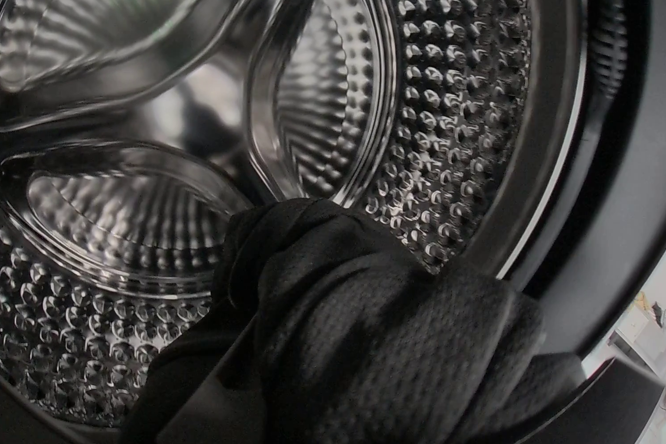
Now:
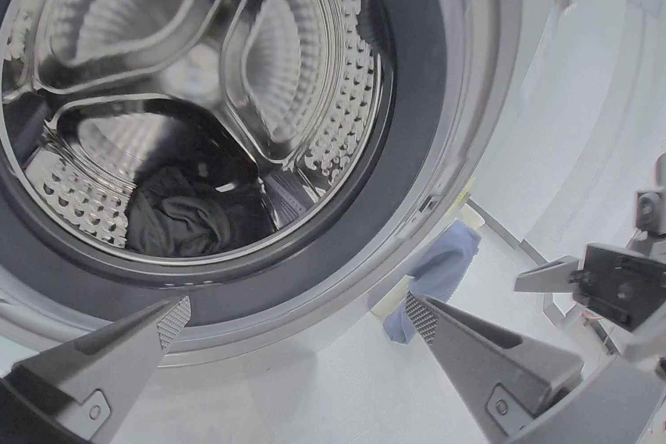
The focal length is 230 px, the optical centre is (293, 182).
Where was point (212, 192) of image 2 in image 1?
hidden
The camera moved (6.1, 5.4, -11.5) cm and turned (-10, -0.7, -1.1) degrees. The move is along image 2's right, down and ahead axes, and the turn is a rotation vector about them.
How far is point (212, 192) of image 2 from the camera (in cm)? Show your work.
Match in image 1: hidden, so can't triangulate
Estimated depth ≈ 39.9 cm
